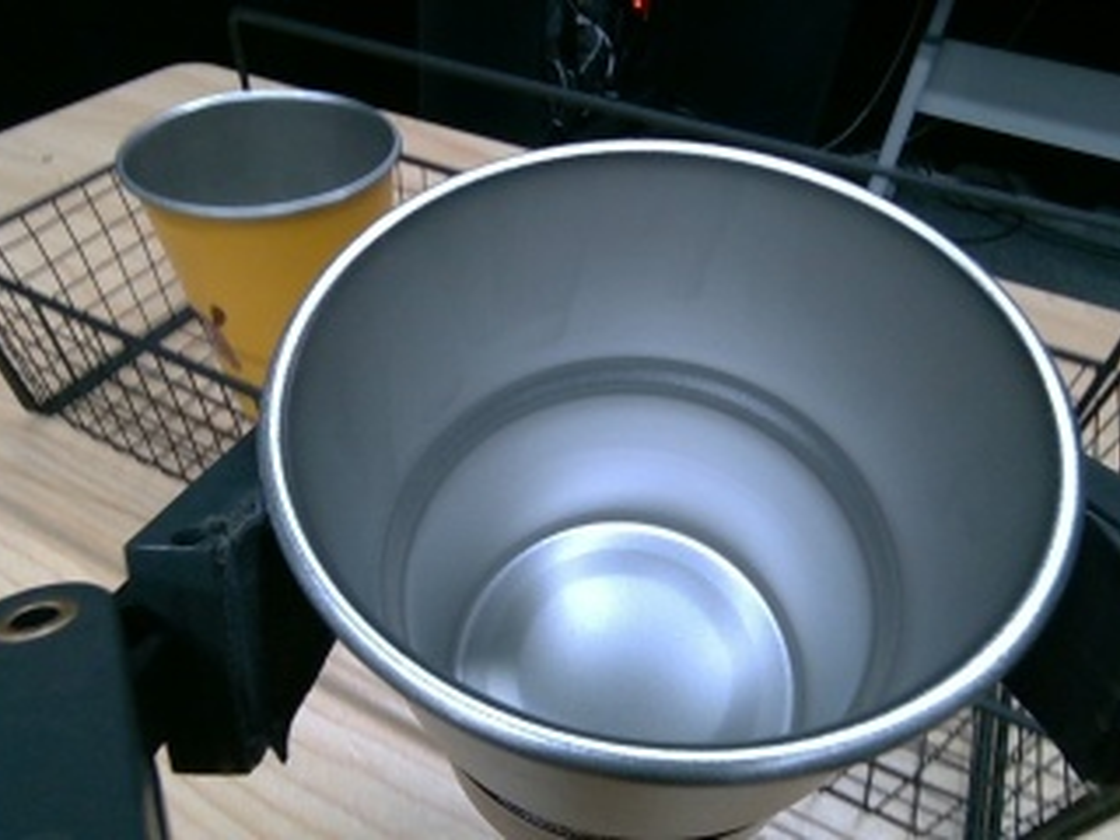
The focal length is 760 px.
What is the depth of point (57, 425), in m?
0.303
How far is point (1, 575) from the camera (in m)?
0.254
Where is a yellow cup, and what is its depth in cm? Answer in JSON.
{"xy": [253, 169], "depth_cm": 28.0}
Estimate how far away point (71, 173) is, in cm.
44.8
